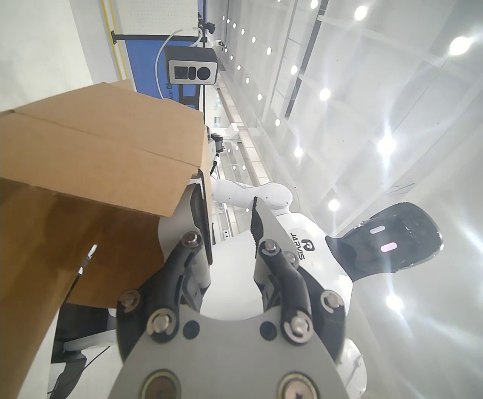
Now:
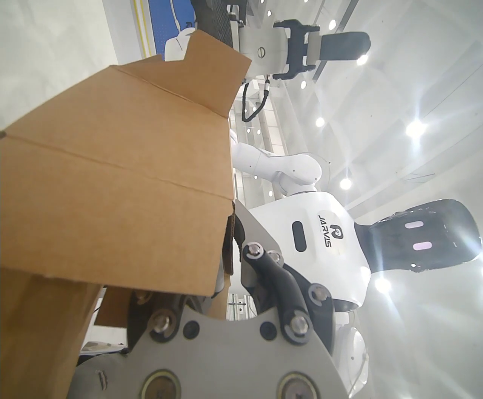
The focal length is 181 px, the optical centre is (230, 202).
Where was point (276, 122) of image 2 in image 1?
[258, 157]
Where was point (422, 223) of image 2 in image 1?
[383, 227]
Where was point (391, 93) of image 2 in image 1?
[356, 119]
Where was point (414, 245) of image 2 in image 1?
[382, 248]
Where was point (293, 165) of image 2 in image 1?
[265, 193]
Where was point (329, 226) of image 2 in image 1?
[301, 241]
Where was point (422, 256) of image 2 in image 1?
[391, 257]
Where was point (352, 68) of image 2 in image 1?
[317, 103]
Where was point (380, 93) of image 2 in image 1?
[347, 120]
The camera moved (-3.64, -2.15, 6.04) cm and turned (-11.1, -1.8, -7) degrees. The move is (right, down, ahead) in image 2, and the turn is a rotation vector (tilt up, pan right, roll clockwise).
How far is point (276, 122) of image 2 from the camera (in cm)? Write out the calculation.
Same point in image 1: (258, 157)
Lens distortion: small
Without the rotation = (258, 157) rotated by (11.1, 1.8, 7) degrees = (274, 122)
Disparity in x = 274 - 276 = -2 px, too small to triangulate
Depth ~ 610.5 cm
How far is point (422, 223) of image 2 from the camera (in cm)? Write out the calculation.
Same point in image 1: (383, 227)
Lens distortion: too large to triangulate
Depth ~ 39.9 cm
